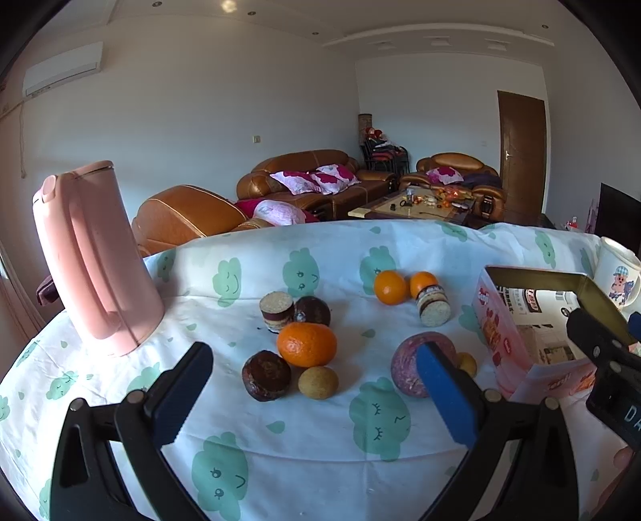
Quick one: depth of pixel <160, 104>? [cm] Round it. Around 152 centimeters.
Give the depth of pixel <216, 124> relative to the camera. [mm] The depth is 2063 millimeters.
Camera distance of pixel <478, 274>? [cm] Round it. It's about 27 centimeters away.
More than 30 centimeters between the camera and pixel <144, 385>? no
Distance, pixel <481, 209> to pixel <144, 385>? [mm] They're about 3530 millimeters apart.
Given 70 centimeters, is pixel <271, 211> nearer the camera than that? no
